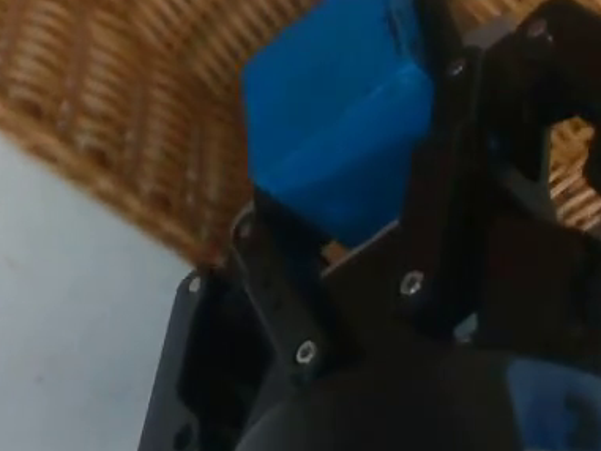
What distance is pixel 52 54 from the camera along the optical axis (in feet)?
0.92

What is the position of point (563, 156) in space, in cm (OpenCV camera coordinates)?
(9.1, -2.4, 34.1)

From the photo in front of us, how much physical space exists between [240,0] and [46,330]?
182mm

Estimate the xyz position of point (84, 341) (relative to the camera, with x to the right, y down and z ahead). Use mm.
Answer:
(-94, 51, 414)

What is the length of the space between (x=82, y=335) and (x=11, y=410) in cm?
6.2

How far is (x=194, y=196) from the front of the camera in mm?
304

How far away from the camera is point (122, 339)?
0.41m

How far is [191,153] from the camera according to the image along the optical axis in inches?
12.16

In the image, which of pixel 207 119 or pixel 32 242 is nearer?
pixel 207 119

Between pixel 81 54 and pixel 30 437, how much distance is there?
234 mm

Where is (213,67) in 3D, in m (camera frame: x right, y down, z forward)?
(-0.029, -0.053, 0.318)

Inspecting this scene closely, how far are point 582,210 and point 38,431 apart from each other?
268 mm

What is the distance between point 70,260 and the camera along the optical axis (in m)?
0.39

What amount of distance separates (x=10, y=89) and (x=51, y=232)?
0.12 metres

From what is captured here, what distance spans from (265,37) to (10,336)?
0.19 m

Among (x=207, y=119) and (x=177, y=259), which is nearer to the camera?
(x=207, y=119)

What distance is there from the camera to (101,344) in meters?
0.42

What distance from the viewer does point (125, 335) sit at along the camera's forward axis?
1.357ft

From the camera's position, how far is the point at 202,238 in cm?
30.0

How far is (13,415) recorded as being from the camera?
0.44 m
